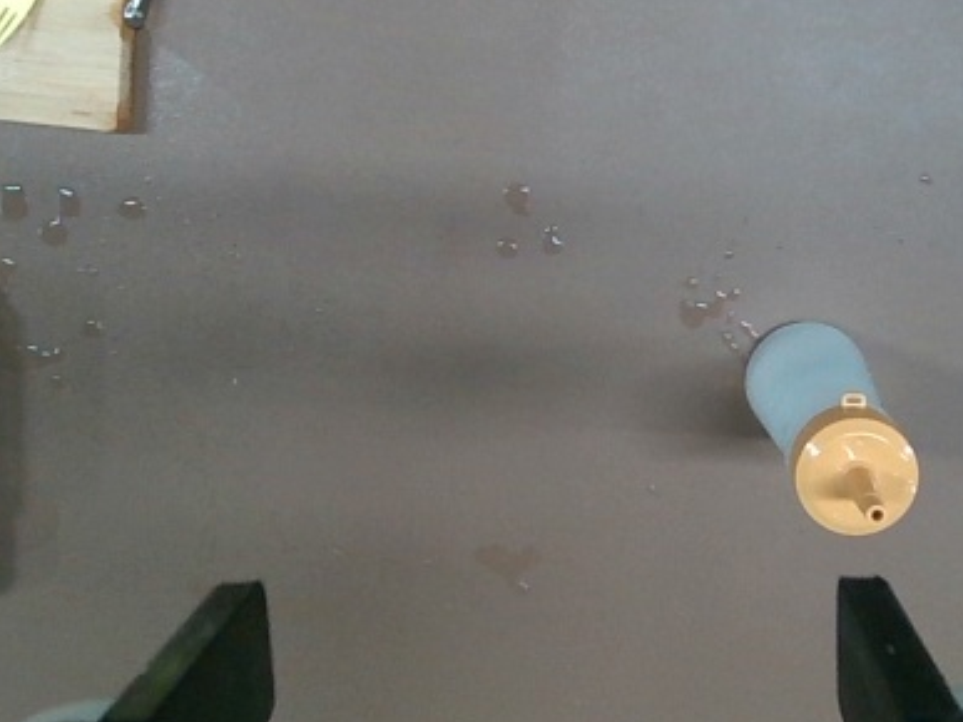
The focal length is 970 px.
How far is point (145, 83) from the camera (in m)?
0.57
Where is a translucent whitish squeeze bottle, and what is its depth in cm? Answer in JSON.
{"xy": [809, 387], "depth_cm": 46.7}
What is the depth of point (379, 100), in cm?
56.1
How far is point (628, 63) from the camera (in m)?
0.55
